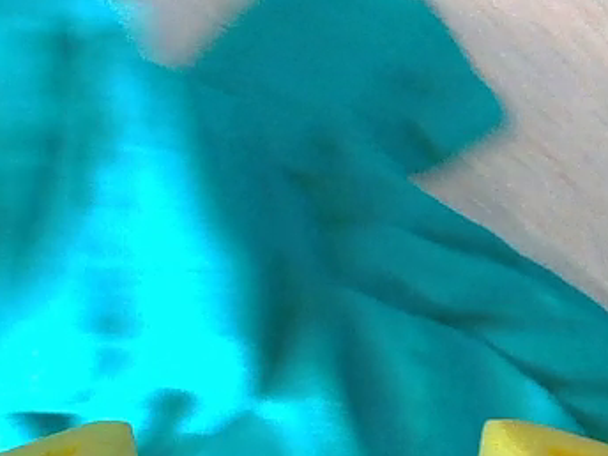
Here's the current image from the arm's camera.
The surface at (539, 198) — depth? 29.7 centimetres
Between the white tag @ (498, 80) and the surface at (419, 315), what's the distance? I don't see a white tag.
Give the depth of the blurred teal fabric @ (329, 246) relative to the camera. 25.0 centimetres
